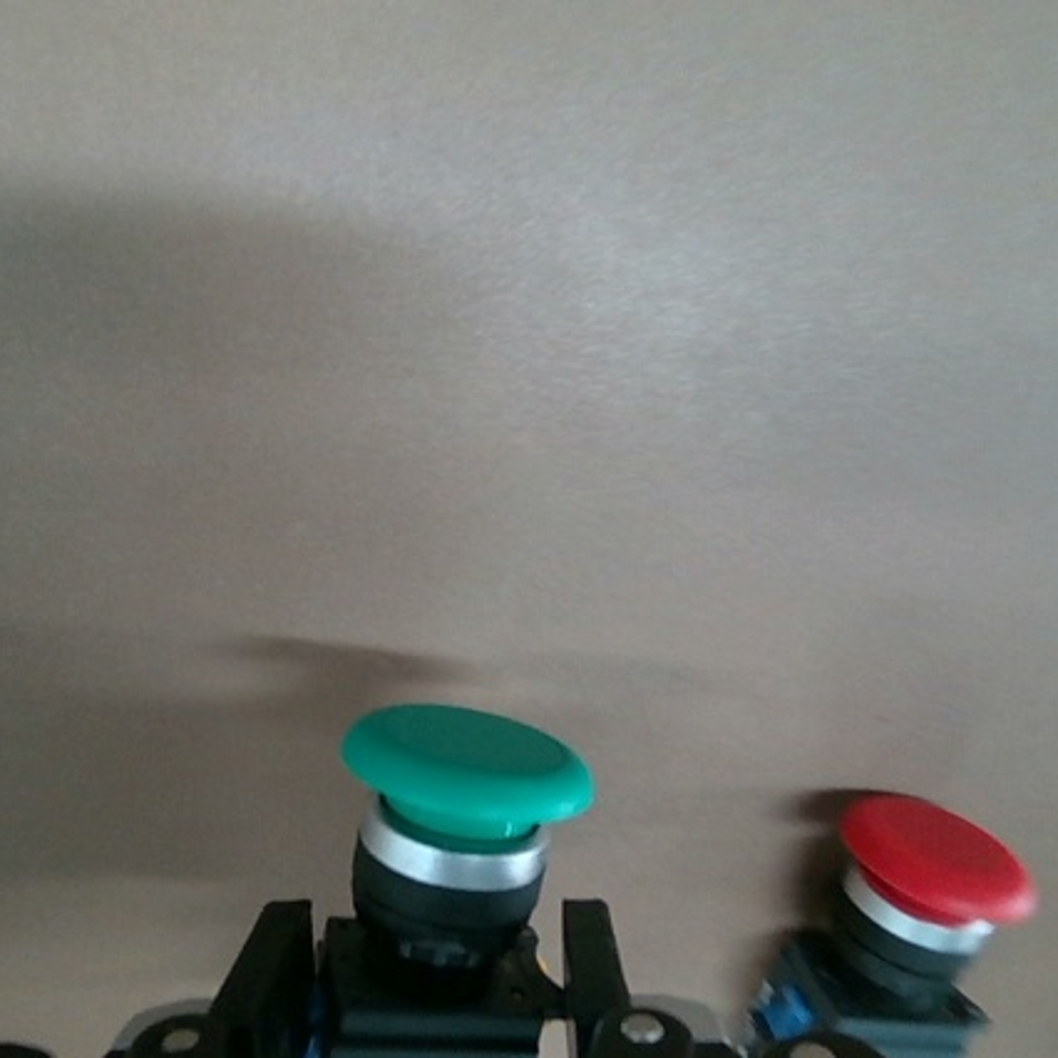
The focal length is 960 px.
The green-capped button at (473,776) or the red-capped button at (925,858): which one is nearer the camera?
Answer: The green-capped button.
